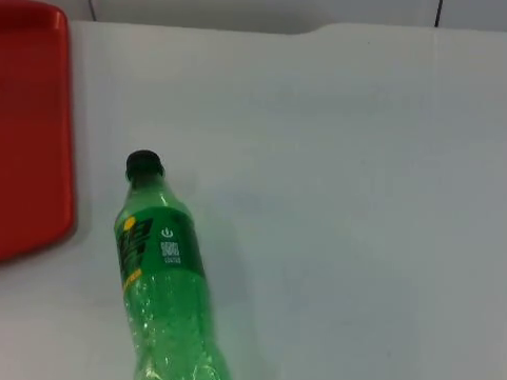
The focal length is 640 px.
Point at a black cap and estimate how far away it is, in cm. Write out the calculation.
Position in the image: (143, 160)
Edges: (126, 165), (161, 161)
Size in the image = √((161 - 126)² + (165 - 161)²) = 35 px
True size ≈ 2.8 cm
Distance from the camera = focal length · true size / size in the image = 640 · 2.8 / 35 = 51.2 cm
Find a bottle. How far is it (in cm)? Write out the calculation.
Position in the image: (181, 378)
Edges: (123, 295), (207, 286)
Size in the image = √((207 - 123)² + (295 - 286)²) = 84 px
True size ≈ 5.8 cm
Distance from the camera = focal length · true size / size in the image = 640 · 5.8 / 84 = 44.2 cm
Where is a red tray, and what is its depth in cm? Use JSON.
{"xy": [11, 206], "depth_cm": 55.8}
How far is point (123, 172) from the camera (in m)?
0.59
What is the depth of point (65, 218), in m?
0.54
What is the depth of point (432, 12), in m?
0.71
